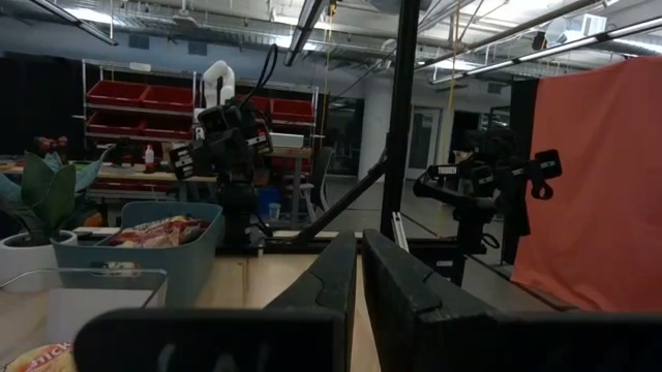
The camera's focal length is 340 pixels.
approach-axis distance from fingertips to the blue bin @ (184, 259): 29 cm
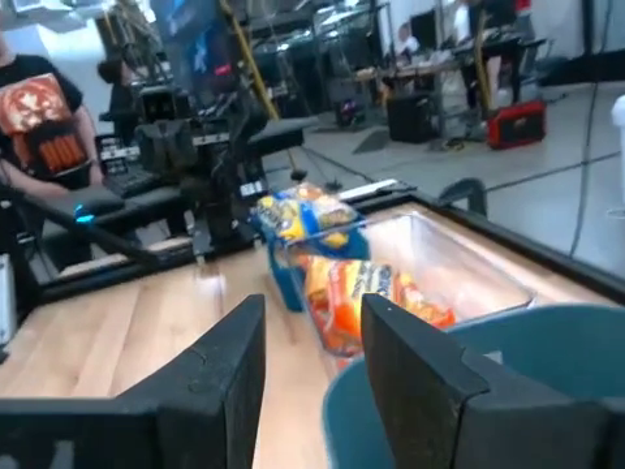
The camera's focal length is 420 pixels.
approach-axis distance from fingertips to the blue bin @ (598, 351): 11 cm
